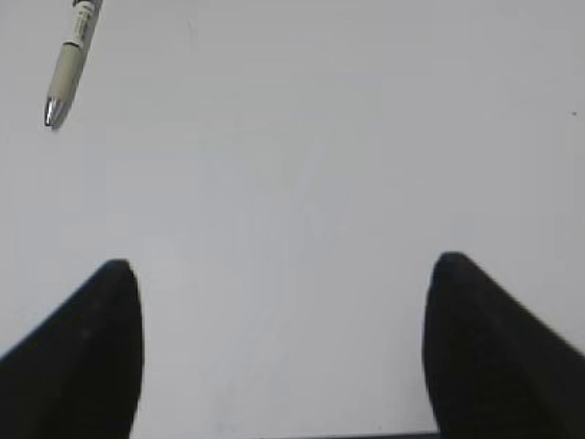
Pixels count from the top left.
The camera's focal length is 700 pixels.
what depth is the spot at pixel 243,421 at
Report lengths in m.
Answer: ~0.314 m
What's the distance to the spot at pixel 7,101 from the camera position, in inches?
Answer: ~15.6 in
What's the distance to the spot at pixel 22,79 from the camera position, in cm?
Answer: ~40.2 cm
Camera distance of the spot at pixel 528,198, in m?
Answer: ~0.348 m
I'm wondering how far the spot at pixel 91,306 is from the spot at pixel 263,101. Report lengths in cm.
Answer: ~29.4 cm
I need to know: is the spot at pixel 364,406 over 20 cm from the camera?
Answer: Yes
